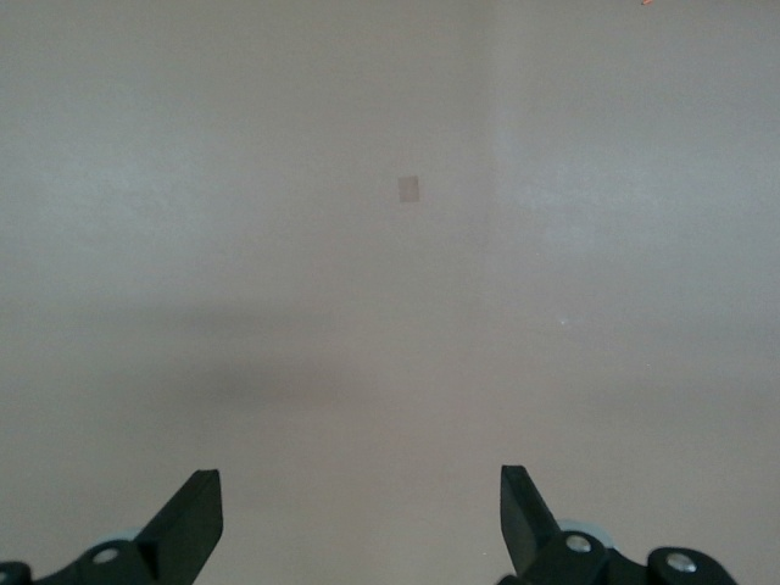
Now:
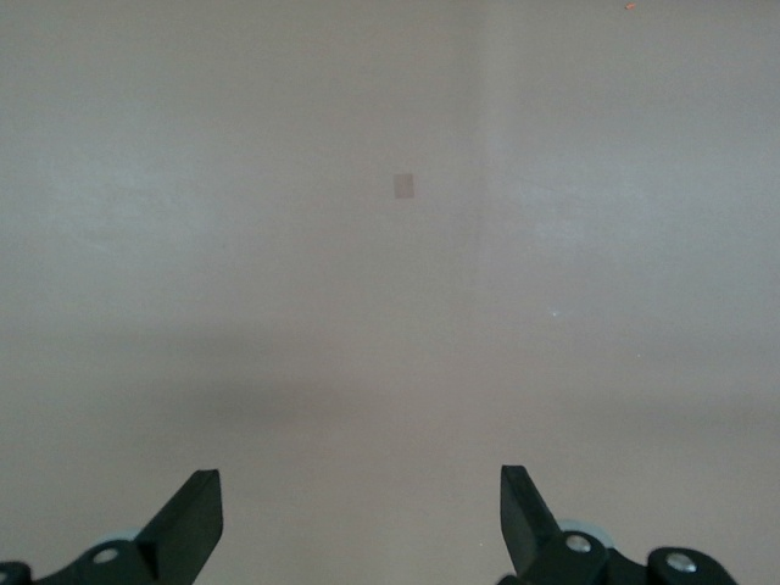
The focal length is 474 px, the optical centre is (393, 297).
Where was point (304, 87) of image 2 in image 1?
[305, 85]
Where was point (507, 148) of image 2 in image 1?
[516, 150]
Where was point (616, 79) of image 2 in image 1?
[630, 80]
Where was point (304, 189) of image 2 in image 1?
[305, 192]
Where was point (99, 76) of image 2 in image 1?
[90, 71]
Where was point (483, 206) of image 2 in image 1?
[490, 211]
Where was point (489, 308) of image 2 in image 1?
[495, 316]
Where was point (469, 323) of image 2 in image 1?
[475, 331]
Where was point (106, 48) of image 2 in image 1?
[97, 41]
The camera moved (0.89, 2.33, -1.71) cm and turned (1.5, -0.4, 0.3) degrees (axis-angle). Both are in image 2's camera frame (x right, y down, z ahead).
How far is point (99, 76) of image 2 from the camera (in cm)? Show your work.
In image 1: (90, 71)
Lens distortion: small
With the camera's turn undone = (90, 71) rotated by (-1.5, 0.4, -0.3) degrees = (97, 89)
Parallax in y = 89 - 76 = 13 px
Pixels from centre = 89 - 297 = -208 px
Depth = (focal length * move down - pixels from centre * move ahead) / parallax = (474 * 2.33 - (-208) * (-1.71)) / 13 = (1104.42 - 355.68) / 13 = 748.74 / 13 = 57.6 cm
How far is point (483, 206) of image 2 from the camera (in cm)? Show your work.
In image 1: (490, 211)
Lens distortion: small
With the camera's turn undone = (490, 211) rotated by (-1.5, 0.4, -0.3) degrees = (493, 223)
Parallax in y = 223 - 206 = 17 px
Pixels from centre = 223 - 297 = -74 px
Depth = (focal length * move down - pixels from centre * move ahead) / parallax = (474 * 2.33 - (-74) * (-1.71)) / 17 = (1104.42 - 126.54) / 17 = 977.88 / 17 = 57.5 cm
